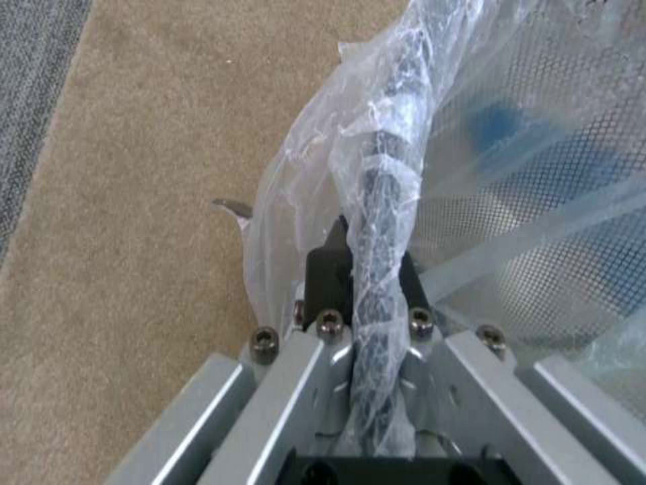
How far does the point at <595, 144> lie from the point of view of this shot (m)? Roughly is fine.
0.20 m

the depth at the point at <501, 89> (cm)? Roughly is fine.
21 cm

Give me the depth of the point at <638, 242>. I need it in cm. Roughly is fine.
20 cm

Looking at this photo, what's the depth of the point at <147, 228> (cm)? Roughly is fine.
37 cm

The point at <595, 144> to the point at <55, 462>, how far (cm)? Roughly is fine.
50 cm

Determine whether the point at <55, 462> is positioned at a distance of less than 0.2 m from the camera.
no

